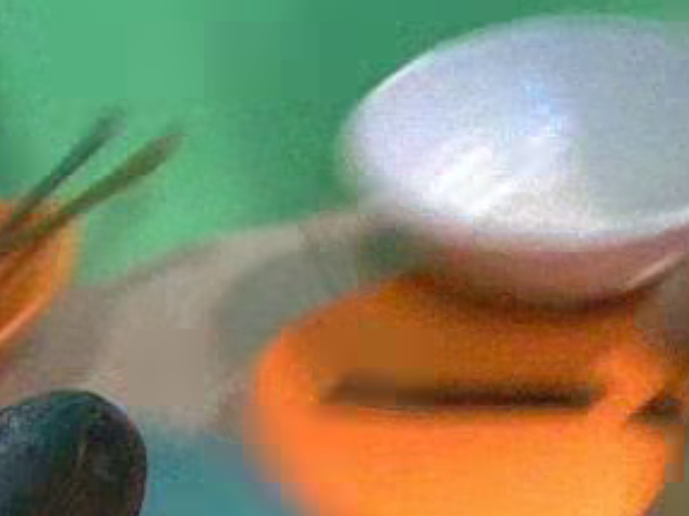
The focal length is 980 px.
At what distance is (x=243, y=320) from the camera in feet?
1.343

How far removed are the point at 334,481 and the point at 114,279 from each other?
20.9cm

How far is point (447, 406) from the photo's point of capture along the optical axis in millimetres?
317

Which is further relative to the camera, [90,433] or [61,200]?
[61,200]

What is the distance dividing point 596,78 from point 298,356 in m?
0.169

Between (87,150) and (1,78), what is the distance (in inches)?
1.82

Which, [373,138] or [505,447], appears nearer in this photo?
[505,447]

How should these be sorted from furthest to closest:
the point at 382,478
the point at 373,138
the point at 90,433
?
1. the point at 373,138
2. the point at 382,478
3. the point at 90,433

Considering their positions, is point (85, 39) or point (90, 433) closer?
point (90, 433)

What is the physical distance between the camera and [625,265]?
1.036ft

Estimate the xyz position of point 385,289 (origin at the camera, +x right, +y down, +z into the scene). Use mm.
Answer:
(16, 13, 389)

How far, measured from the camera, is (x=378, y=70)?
472mm

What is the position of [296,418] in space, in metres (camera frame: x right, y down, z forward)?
(-0.016, 0.054, 0.320)

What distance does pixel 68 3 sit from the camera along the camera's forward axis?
0.433 m

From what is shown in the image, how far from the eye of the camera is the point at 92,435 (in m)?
0.087

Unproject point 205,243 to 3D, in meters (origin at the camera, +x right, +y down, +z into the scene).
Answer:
(-0.067, -0.006, 0.479)

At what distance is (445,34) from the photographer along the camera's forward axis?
0.473m

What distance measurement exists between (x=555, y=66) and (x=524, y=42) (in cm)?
1.7

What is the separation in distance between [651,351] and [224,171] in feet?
0.754

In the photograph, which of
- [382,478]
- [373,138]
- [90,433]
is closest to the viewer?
[90,433]

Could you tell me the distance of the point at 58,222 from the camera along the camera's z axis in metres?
0.400

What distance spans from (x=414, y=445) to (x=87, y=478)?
224 mm

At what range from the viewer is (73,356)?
40.4 cm
